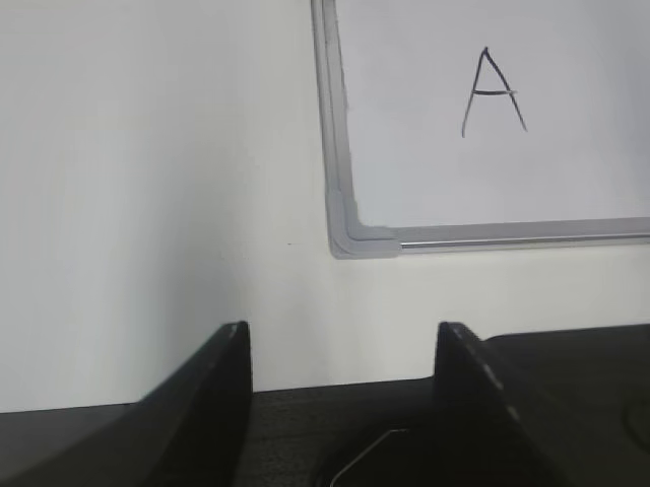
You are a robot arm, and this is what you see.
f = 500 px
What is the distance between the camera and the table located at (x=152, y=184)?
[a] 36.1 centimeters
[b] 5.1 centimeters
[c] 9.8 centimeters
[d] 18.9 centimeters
a
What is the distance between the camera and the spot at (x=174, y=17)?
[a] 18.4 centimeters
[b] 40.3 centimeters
b
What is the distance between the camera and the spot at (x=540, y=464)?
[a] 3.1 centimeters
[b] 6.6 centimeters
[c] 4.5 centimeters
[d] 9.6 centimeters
b
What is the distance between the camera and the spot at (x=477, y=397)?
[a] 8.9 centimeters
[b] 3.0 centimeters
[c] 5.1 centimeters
a
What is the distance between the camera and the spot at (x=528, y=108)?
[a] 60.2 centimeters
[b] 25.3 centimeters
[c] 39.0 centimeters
c
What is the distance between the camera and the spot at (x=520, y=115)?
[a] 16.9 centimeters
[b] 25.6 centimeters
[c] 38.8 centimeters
c
